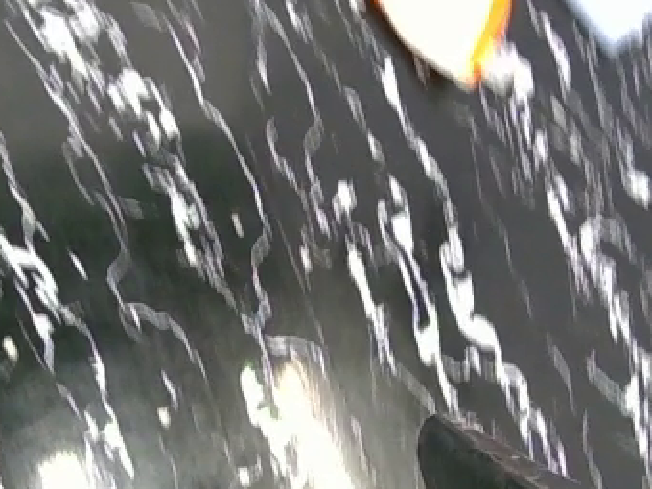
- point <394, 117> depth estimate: 54.4 centimetres
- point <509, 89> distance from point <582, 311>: 17.7 centimetres
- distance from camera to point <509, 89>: 61.2 centimetres
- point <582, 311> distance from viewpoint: 58.1 centimetres
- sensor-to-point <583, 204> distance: 61.6 centimetres
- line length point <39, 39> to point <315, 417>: 27.3 centimetres
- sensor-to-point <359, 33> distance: 55.2 centimetres
